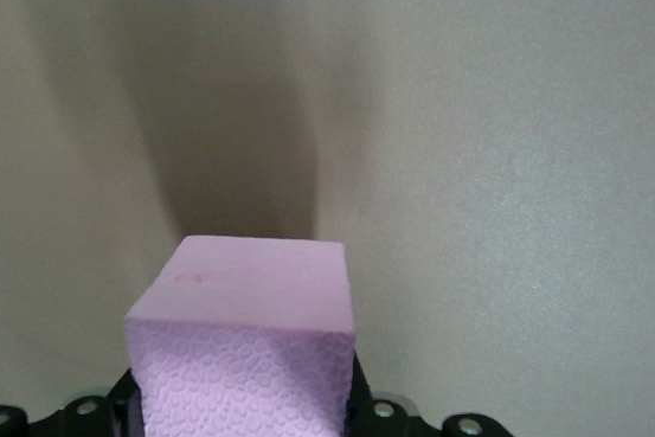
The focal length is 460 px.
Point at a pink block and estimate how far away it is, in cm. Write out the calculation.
Position in the image: (241, 334)
Endpoints: (130, 360), (352, 360)
Size in the image = 352 - 130 = 222 px
Real size: about 5.9 cm
Depth = focal length * real size / size in the image = 460 * 5.9 / 222 = 12.2 cm
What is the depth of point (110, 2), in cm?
19.3
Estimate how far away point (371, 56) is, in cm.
18.0
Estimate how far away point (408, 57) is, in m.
0.18
